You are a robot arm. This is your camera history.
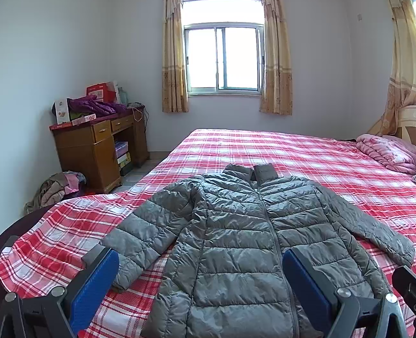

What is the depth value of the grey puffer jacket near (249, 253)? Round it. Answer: approximately 0.4 m
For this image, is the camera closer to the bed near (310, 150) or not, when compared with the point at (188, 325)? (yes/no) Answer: no
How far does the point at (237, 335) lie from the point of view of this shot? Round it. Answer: approximately 0.2 m
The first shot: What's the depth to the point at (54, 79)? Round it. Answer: approximately 1.4 m
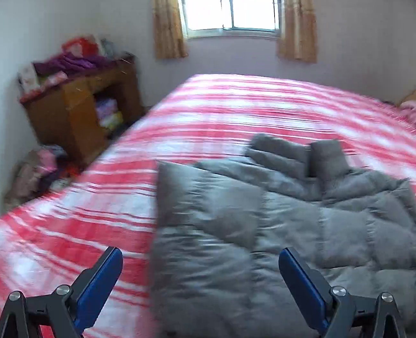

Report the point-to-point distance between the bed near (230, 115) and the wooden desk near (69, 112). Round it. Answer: approximately 1.2 m
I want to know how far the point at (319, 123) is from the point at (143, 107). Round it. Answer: approximately 2.1 m
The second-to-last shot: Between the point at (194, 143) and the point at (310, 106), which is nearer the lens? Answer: the point at (194, 143)
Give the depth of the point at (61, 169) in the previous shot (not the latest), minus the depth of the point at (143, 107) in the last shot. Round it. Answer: -0.5 m
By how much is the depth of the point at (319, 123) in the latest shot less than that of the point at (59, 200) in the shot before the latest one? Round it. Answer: 0.8 m
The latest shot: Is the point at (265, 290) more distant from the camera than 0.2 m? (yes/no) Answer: no
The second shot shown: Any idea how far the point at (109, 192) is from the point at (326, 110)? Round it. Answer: approximately 0.7 m
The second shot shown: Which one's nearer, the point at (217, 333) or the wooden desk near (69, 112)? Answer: the point at (217, 333)
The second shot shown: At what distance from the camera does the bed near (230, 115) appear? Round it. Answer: approximately 0.6 m
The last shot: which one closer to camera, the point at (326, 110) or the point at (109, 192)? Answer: the point at (109, 192)
